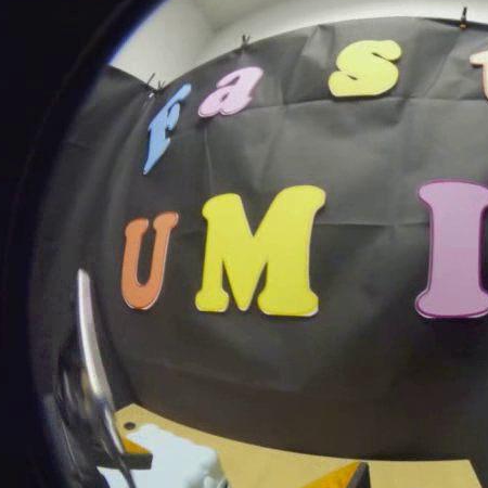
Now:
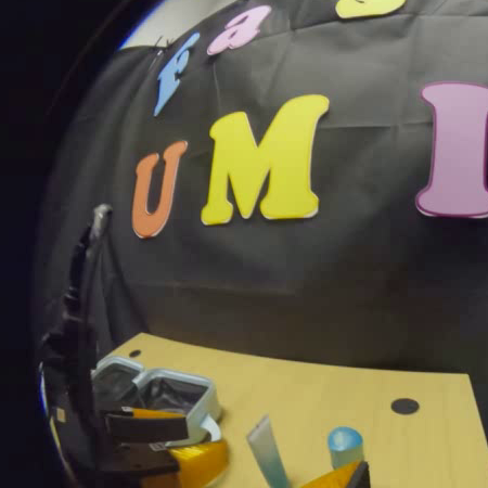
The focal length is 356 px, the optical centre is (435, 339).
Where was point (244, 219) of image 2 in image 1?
[241, 311]
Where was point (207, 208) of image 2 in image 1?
[201, 294]
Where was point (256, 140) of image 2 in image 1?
[251, 228]
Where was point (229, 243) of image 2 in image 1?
[226, 332]
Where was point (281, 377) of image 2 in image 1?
[287, 471]
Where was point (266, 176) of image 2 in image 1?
[262, 269]
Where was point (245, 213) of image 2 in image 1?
[242, 305]
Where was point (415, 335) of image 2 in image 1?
[418, 427]
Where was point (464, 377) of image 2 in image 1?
[466, 463]
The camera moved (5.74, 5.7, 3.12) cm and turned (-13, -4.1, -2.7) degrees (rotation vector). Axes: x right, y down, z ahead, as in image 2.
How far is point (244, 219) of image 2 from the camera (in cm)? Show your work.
Same point in image 1: (241, 311)
Lens distortion: too large to triangulate
Depth ≈ 71.1 cm
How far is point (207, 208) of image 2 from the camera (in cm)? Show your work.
Same point in image 1: (201, 294)
Lens distortion: too large to triangulate
Depth ≈ 69.2 cm
